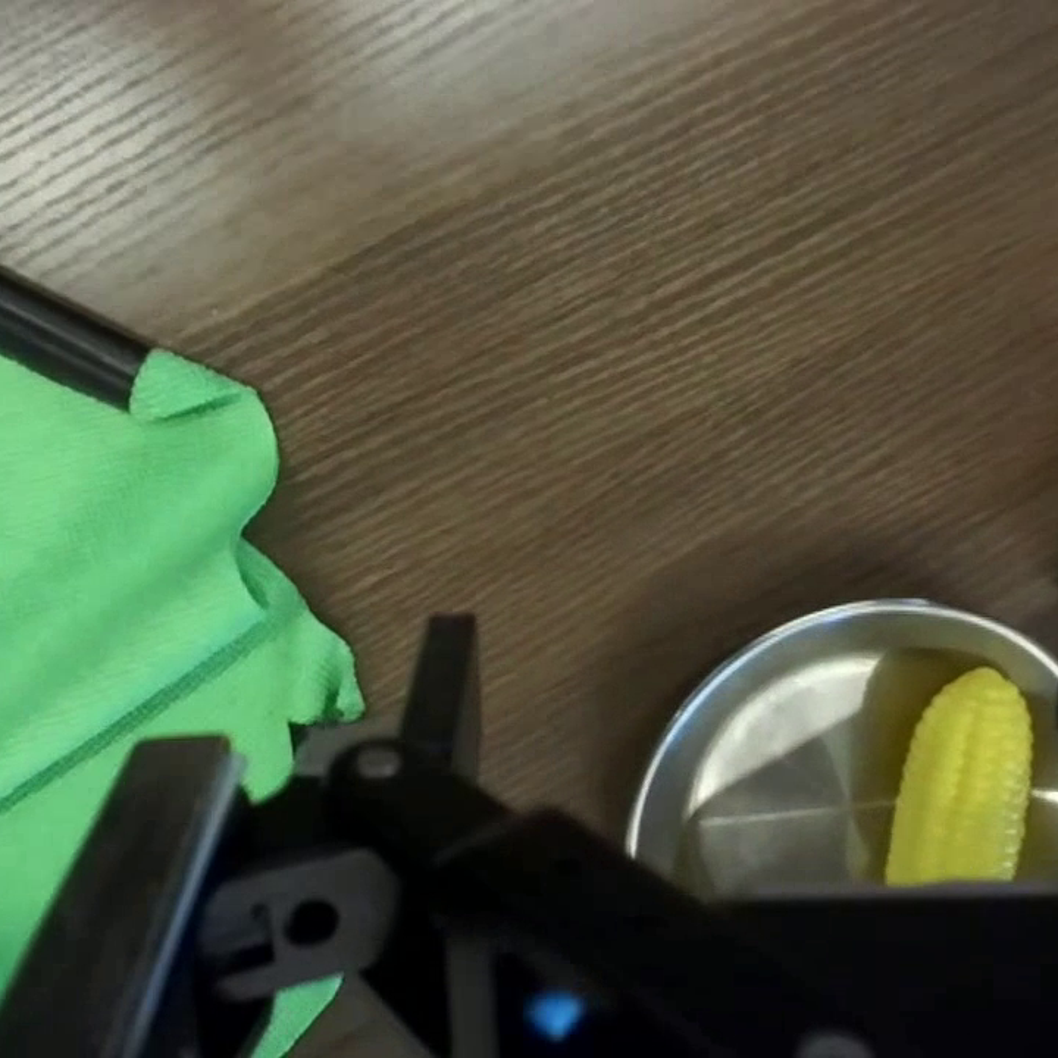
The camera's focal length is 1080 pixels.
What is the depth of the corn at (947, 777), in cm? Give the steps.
Real size ≈ 3.6 cm
Edge pixels: (899, 772), (1032, 786)
Size in the image = √((1032 - 899)² + (786 - 772)²) = 134 px
Distance from the camera = focal length × real size / size in the image = 1080 × 3.6 / 134 = 29.0 cm
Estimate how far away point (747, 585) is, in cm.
31.2
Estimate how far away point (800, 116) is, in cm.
28.7
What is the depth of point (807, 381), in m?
0.302
